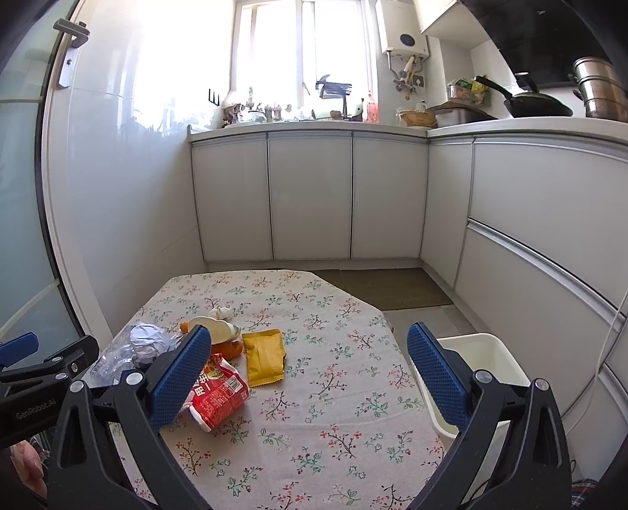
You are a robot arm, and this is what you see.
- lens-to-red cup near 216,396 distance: 254 mm
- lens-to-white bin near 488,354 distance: 389 mm
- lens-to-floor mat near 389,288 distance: 1125 mm
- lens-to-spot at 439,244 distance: 1034 mm
